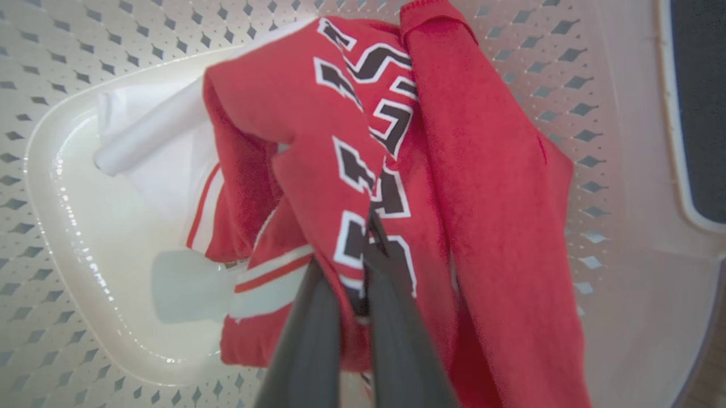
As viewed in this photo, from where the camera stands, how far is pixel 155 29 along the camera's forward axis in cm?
12.9

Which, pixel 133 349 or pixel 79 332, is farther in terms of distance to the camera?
pixel 133 349

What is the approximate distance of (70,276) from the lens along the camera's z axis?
0.151 meters

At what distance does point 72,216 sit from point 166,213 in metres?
0.052

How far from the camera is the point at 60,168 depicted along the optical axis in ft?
0.504

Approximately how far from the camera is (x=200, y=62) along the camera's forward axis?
161mm

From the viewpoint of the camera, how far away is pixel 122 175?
6.60 inches

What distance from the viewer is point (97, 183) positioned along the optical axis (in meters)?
0.163

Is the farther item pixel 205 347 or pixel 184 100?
pixel 205 347

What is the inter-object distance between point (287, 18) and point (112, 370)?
0.228 meters

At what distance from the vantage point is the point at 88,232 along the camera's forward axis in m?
0.162

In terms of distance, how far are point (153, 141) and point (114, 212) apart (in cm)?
5.2

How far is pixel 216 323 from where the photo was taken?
0.188 meters

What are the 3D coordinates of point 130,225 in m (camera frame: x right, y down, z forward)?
(-0.149, 0.019, 0.171)

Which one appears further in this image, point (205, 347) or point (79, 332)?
point (205, 347)

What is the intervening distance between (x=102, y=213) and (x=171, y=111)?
0.079m

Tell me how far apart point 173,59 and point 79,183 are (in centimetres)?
9.5

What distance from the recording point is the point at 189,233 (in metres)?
0.178

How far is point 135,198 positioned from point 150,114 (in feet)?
0.179

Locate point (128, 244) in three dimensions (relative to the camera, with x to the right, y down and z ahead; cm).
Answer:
(-15.0, 3.1, 17.1)

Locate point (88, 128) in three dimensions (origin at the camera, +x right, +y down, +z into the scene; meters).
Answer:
(-0.163, -0.040, 0.155)
